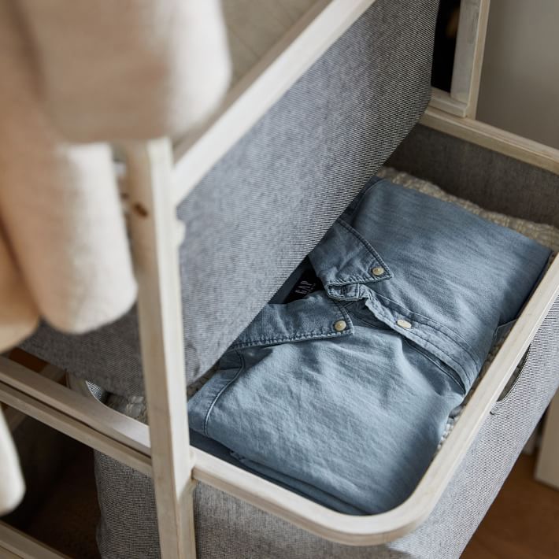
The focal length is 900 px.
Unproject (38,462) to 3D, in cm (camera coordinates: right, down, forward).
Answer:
(-34, 26, 126)

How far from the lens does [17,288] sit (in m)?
0.52

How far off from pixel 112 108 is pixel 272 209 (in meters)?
0.34

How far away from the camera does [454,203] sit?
111 centimetres

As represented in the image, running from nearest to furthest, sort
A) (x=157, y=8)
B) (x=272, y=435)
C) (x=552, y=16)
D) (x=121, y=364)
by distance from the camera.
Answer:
(x=157, y=8) < (x=121, y=364) < (x=272, y=435) < (x=552, y=16)

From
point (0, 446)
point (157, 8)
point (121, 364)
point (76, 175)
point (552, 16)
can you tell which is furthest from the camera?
point (552, 16)

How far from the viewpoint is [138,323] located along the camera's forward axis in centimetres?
65

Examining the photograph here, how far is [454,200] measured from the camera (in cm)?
113

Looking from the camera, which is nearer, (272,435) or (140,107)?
(140,107)

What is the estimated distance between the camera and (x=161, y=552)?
2.94 ft

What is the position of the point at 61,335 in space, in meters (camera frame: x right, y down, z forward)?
(-0.17, 0.04, 0.71)

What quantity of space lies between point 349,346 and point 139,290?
0.36 meters

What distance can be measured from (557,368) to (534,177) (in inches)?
9.1

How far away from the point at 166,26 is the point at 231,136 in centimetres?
25

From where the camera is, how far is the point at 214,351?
28.7 inches

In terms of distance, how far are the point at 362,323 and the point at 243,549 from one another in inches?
10.3

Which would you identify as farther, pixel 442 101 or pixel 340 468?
pixel 442 101

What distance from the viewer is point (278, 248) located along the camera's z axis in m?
0.76

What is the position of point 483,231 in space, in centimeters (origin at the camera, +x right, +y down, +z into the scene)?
(23, -5, 103)

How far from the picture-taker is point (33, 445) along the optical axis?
124cm

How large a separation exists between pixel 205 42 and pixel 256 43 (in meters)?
0.34

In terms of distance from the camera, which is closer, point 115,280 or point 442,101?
point 115,280

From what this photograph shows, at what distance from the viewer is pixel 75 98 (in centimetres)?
39
